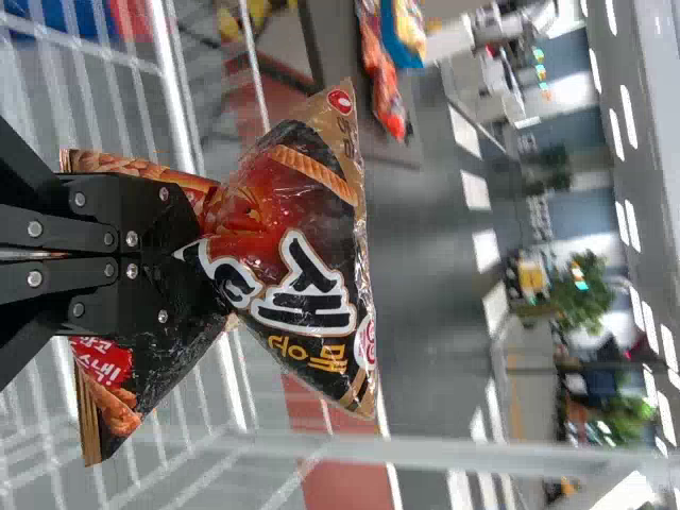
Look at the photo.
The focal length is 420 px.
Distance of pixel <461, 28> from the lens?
Maybe 222.5 cm.
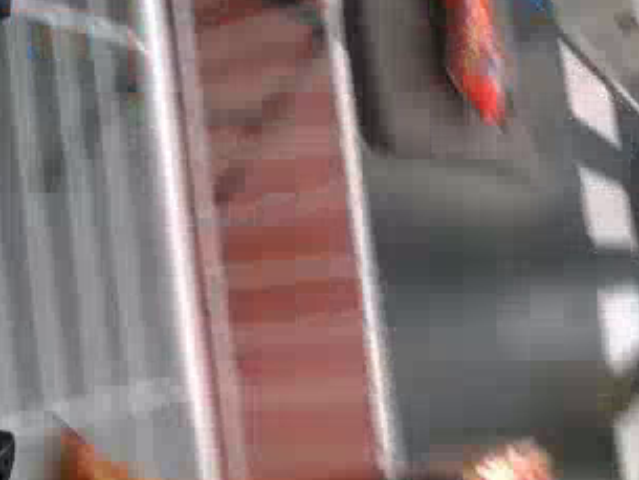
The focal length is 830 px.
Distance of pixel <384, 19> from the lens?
Maybe 111.9 cm.
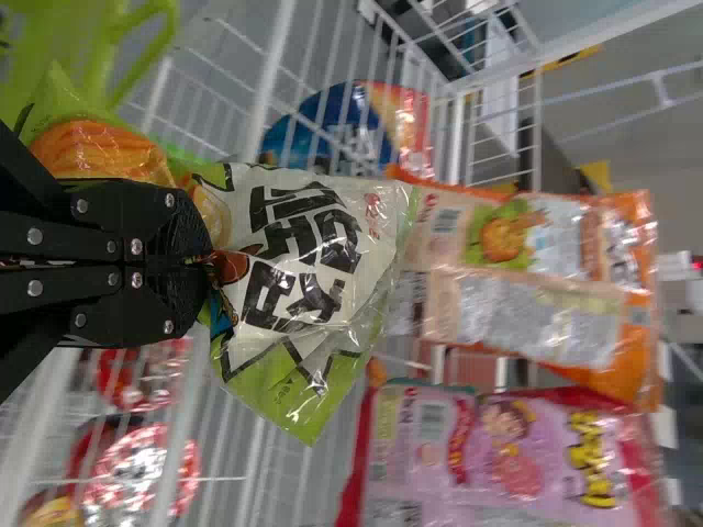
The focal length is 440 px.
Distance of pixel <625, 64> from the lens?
Maybe 163.9 cm.
